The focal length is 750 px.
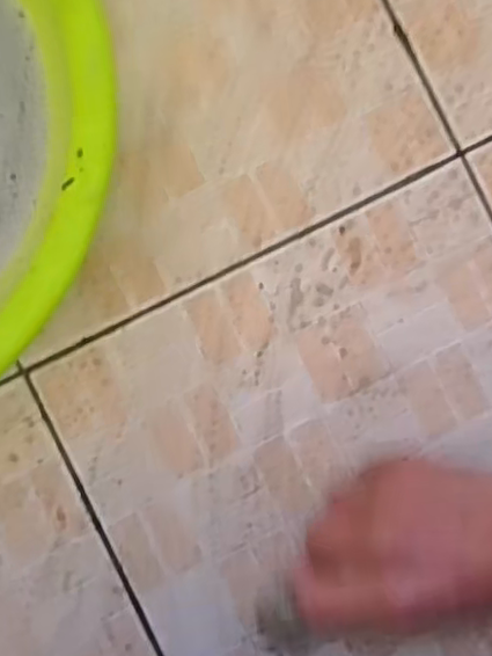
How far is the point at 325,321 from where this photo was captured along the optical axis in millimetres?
475

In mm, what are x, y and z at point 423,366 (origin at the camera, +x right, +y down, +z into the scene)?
(110, 21, 490)

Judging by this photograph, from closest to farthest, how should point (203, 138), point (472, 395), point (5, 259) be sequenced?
point (5, 259) < point (203, 138) < point (472, 395)

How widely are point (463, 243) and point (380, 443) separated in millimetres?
136

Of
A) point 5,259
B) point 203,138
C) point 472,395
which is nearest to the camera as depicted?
point 5,259

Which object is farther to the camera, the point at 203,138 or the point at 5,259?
the point at 203,138

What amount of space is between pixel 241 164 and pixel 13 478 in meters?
0.23

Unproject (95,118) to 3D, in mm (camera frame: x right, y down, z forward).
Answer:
(-71, -99, 338)

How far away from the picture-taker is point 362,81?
1.520 feet

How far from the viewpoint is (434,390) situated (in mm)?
493

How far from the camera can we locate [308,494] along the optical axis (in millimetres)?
483

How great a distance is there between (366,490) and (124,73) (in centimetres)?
28.2

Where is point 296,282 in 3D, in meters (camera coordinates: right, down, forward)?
(0.031, -0.030, 0.470)

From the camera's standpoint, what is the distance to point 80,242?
1.126 ft

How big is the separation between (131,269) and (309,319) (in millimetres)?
115

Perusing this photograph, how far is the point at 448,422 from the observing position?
0.49m

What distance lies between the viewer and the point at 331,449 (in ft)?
1.58

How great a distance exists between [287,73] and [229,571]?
1.014ft

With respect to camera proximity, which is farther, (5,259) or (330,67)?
(330,67)

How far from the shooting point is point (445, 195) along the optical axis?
478 mm

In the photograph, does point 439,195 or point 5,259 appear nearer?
point 5,259

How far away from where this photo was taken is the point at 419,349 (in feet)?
1.60

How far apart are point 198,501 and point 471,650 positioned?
19.6cm
